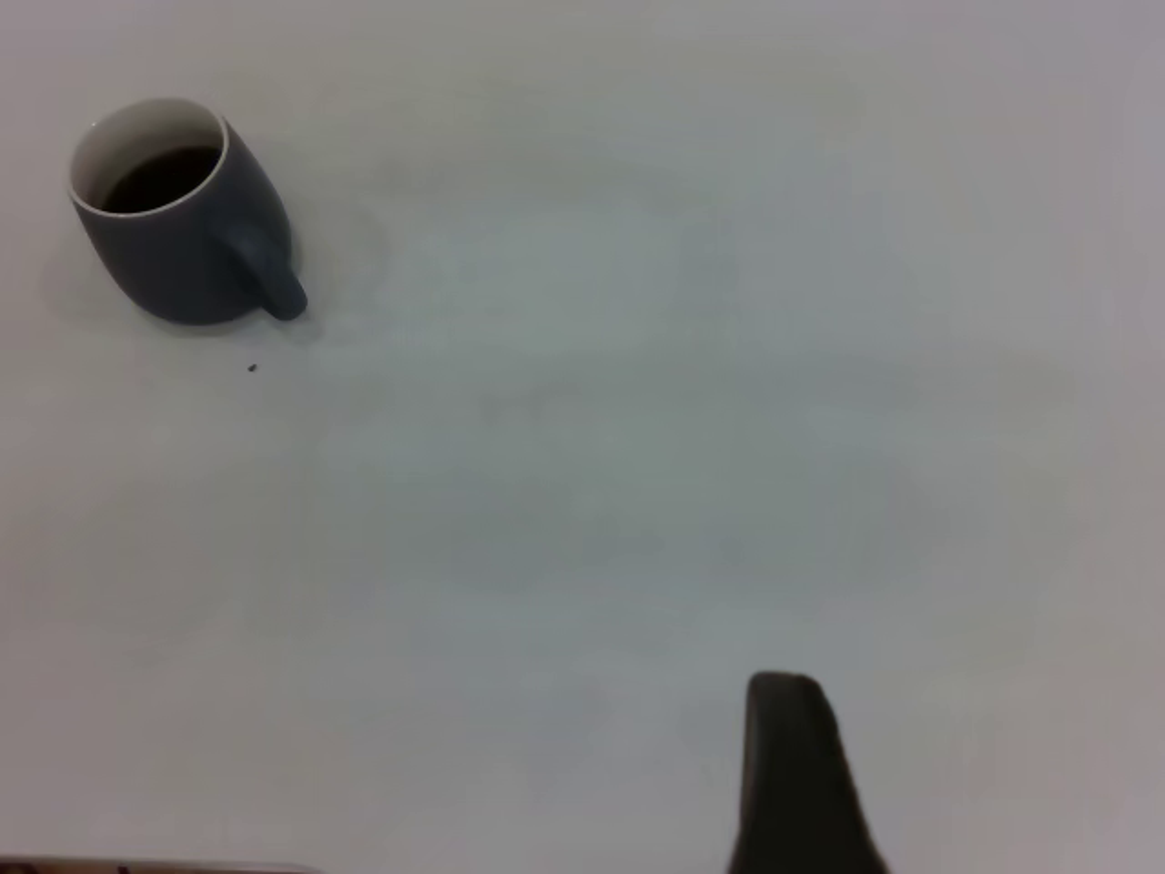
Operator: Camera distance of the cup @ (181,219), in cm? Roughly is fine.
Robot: 54
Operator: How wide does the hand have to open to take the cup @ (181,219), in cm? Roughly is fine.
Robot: 9
